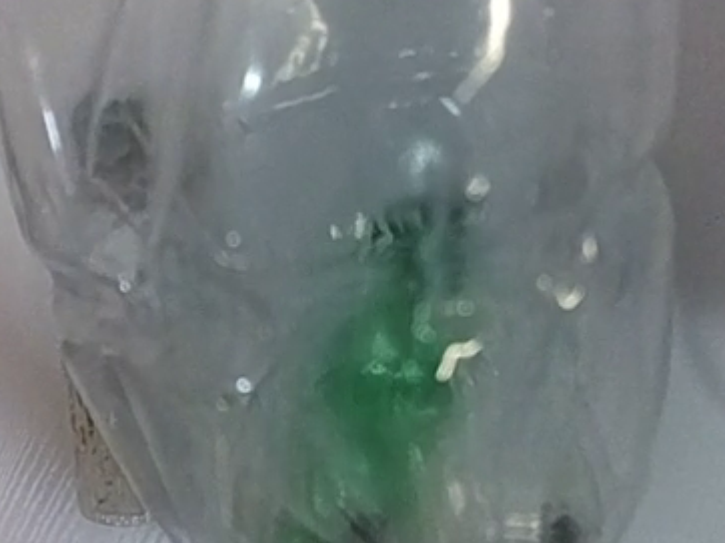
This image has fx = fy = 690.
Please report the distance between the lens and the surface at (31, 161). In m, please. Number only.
0.303

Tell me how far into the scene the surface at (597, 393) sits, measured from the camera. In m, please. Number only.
0.286

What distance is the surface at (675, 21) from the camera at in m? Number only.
0.287

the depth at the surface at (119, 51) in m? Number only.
0.292

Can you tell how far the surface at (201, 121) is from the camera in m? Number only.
0.285

